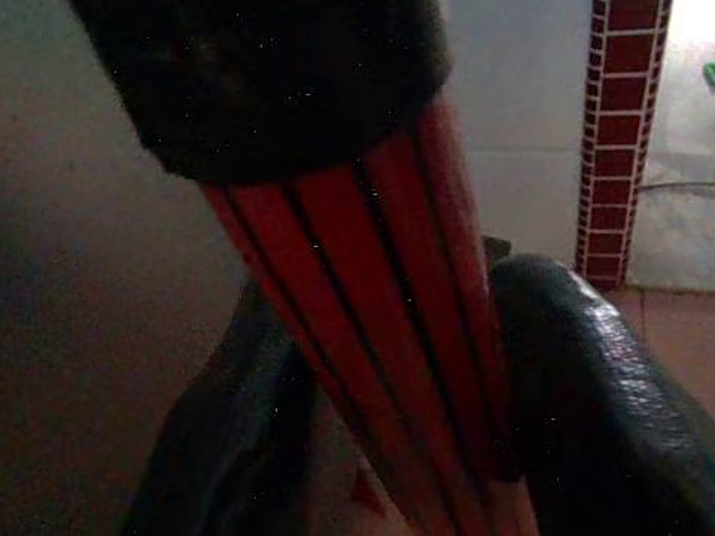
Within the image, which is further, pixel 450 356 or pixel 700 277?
pixel 700 277

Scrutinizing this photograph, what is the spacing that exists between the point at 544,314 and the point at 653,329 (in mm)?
869

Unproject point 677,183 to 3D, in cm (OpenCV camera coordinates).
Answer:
(53.3, -14.1, 99.5)

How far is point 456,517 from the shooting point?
0.278 feet

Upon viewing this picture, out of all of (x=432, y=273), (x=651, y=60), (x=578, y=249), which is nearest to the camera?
(x=432, y=273)

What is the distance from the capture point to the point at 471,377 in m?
0.065

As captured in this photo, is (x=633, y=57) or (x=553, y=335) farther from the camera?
(x=633, y=57)

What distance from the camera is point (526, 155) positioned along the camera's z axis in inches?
30.46

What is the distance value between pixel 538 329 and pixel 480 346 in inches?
0.61

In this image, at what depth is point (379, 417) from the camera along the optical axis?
0.222 ft

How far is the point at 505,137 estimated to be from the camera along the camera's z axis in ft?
2.500

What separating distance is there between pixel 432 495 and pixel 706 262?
37.76 inches

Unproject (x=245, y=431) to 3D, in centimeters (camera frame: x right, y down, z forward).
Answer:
(-1.1, 1.6, 6.2)

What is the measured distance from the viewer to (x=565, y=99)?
2.277 ft

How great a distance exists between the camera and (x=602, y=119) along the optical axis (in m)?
0.689

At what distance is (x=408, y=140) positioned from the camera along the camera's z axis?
0.052 meters

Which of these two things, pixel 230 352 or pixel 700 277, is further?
pixel 700 277

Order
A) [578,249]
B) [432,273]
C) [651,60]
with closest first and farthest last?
[432,273] → [651,60] → [578,249]

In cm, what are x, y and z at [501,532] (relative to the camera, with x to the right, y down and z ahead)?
(2.1, 3.9, 9.0)

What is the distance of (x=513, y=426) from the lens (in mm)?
77

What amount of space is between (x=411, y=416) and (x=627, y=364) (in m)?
0.024

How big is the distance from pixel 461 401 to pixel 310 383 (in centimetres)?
1.7
